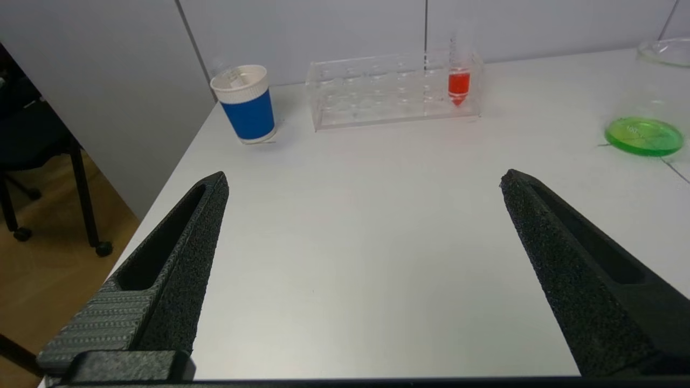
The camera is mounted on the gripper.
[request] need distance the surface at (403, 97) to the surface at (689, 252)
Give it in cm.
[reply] 34.9cm
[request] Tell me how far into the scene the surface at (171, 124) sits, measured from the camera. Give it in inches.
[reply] 31.0in
